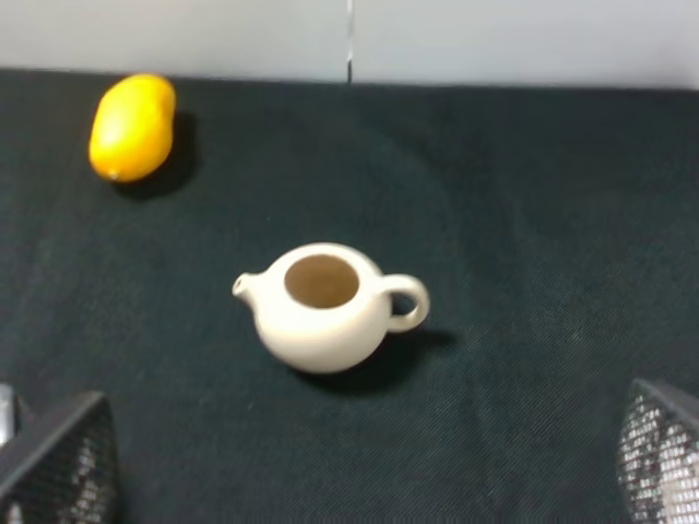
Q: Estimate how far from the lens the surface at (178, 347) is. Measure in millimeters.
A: I'd say 451 millimeters.
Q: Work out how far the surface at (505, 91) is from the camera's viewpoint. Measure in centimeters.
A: Close to 65.8 centimeters.
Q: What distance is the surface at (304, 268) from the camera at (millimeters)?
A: That's 436 millimeters.
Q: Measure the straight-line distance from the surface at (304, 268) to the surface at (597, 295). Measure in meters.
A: Just about 0.219 meters.
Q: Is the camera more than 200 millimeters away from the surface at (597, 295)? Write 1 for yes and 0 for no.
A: 1
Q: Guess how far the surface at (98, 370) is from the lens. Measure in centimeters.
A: Roughly 43.7 centimeters from the viewpoint.
